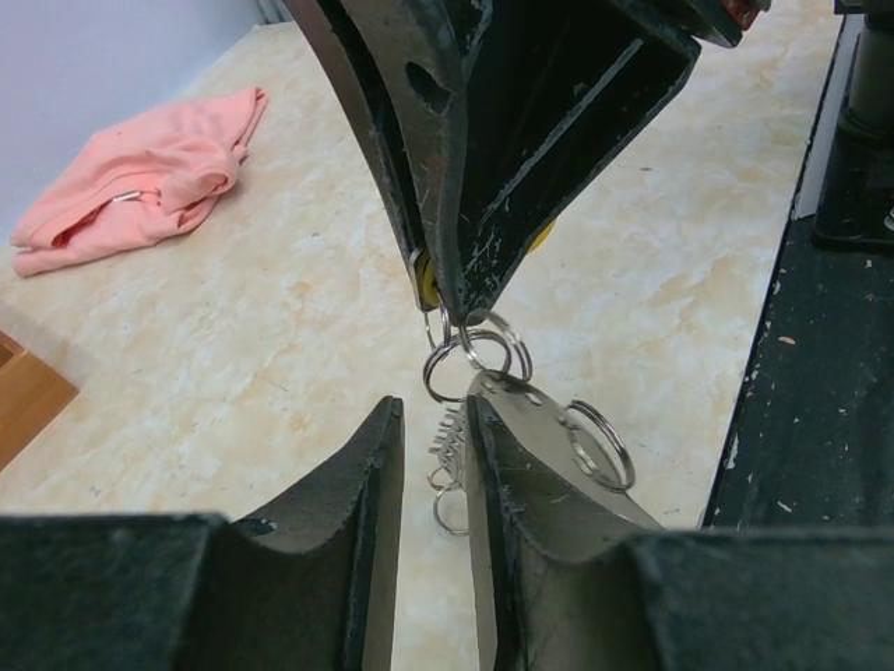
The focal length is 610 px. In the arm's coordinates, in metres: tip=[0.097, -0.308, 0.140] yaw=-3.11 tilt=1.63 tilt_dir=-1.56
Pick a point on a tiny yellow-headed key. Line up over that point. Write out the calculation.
Tiny yellow-headed key: pixel (428, 284)
Spot straight below the gripper: (536, 599)
Gap right in the image ≈ 0.007 m (as if seen from straight overhead; perspective puts the point's pixel left of the landing spot)
Gap up in the image ≈ 0.020 m
Image right, in the arm's axes = (cos(yaw), sin(yaw)) = (cos(-3.11), sin(-3.11)) = (-1.000, -0.032)
Image up, in the arm's axes = (-sin(yaw), cos(yaw)) = (0.032, -1.000)
Move = gap right × image right + gap up × image up = 0.007 × (-1.000, -0.032) + 0.020 × (0.032, -1.000) = (-0.006, -0.020) m
Goal = tip + move = (0.097, -0.308) + (-0.006, -0.020) = (0.091, -0.328) m
Length of the move = √((-0.006)² + (-0.020)²) = 0.021 m
Lined up to begin with (within 0.02 m)? 0.021 ≥ 0.02, so no
